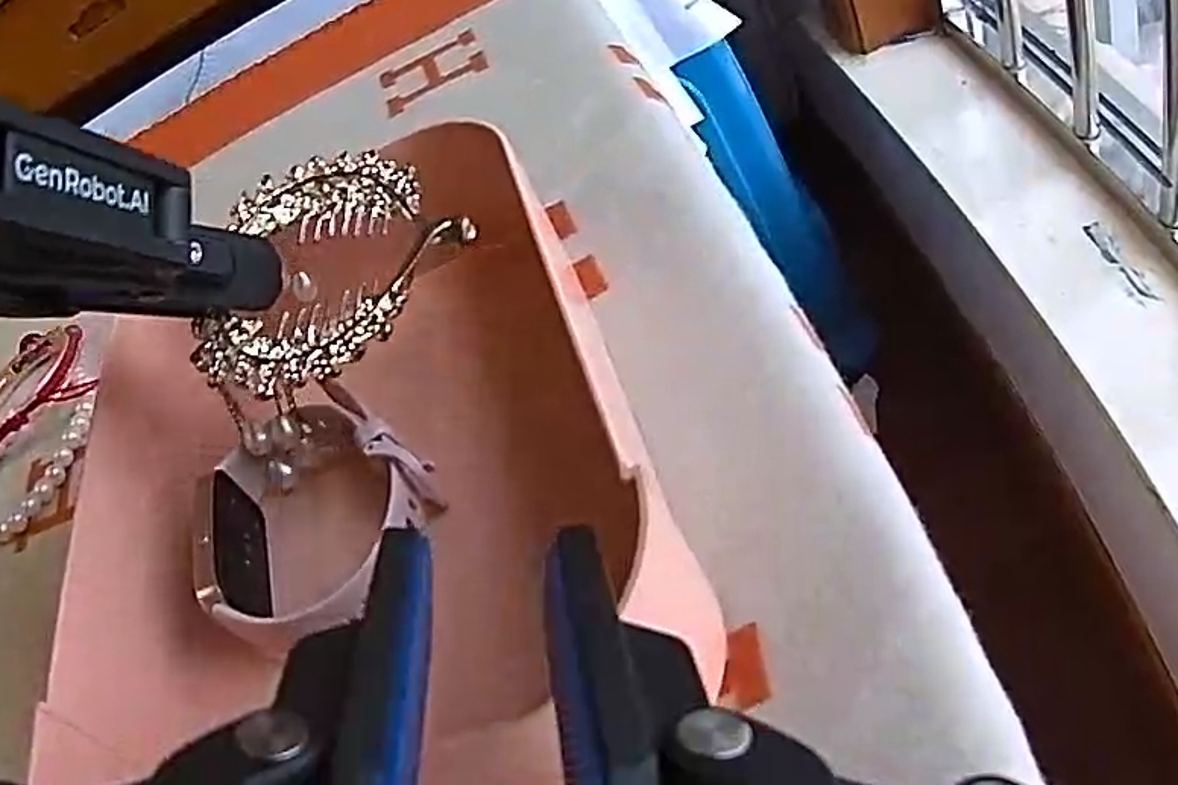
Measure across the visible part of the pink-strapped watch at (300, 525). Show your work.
Actual span ≈ 6.2 cm
Endpoints: (214, 621), (388, 428)
Span in pixels = √((388 − 214)² + (621 − 428)²) = 260 px
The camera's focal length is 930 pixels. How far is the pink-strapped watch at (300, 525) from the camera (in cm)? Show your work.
Depth = focal length × actual span ÷ span in pixels = 930 × 6.2 ÷ 260 = 22.2 cm
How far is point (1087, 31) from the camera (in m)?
0.549
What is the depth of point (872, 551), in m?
0.164
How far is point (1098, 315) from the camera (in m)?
0.541
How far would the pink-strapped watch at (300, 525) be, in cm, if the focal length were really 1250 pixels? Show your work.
Depth = focal length × actual span ÷ span in pixels = 1250 × 6.2 ÷ 260 = 29.8 cm
